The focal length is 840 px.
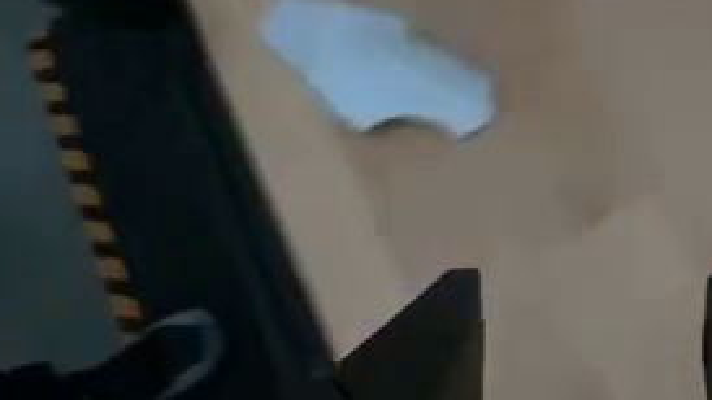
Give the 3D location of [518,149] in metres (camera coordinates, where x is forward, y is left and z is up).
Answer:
(0.273, -0.053, 0.017)

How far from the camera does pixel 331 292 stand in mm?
296

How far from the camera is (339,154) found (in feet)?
0.988

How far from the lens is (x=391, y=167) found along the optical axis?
0.292m

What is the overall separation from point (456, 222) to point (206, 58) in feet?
0.390

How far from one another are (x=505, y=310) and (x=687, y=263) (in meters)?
0.059

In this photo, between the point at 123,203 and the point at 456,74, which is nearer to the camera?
the point at 456,74

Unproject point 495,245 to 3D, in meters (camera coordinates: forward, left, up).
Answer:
(0.272, -0.045, -0.015)

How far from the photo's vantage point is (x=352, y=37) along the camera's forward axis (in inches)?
11.89

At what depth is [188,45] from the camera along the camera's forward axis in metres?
0.335

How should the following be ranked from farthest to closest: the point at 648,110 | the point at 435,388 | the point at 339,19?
1. the point at 339,19
2. the point at 648,110
3. the point at 435,388

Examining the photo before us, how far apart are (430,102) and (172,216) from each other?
4.24 inches

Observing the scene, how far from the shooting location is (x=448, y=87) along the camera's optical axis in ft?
0.925

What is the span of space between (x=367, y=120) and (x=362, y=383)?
224mm

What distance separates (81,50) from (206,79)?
2.37 inches

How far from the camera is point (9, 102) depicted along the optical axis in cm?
149.7

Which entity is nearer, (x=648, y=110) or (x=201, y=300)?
(x=648, y=110)

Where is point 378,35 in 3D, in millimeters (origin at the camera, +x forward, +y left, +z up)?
(297, -8, 58)

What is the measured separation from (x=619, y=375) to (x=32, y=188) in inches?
52.58

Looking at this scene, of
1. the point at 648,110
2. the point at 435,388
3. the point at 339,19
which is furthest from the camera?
the point at 339,19

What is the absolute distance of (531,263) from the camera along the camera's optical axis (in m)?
0.266

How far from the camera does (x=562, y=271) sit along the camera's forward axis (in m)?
0.261
